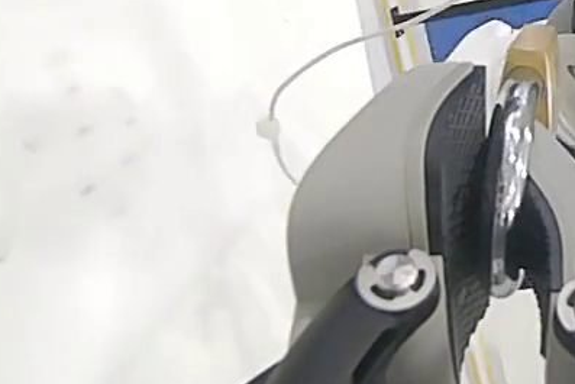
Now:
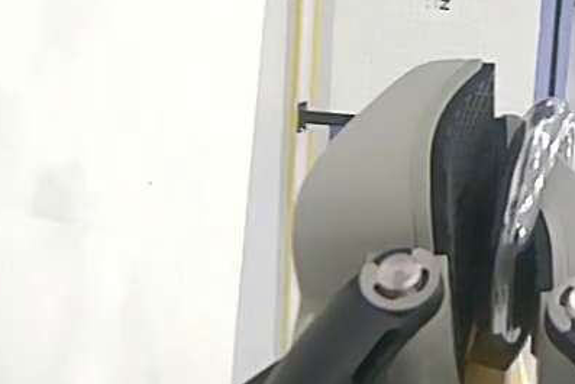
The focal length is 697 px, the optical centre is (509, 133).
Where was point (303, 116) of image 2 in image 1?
[396, 19]
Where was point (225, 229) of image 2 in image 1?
[344, 71]
